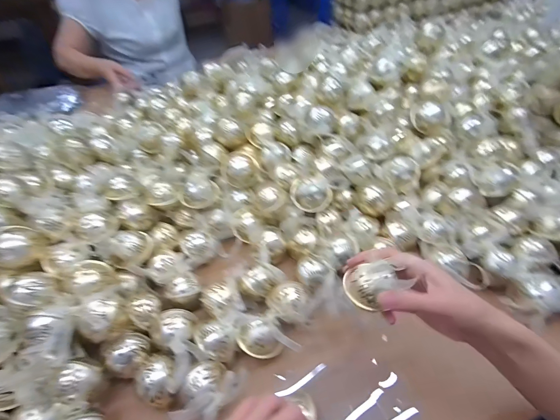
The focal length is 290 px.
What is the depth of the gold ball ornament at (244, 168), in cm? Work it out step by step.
Endpoints: (222, 170), (261, 170)
Physical span ≈ 6.9 cm
Span in pixels = 261 − 222 = 39 px
Depth = focal length × physical span / span in pixels = 290 × 6.9 / 39 = 51.3 cm
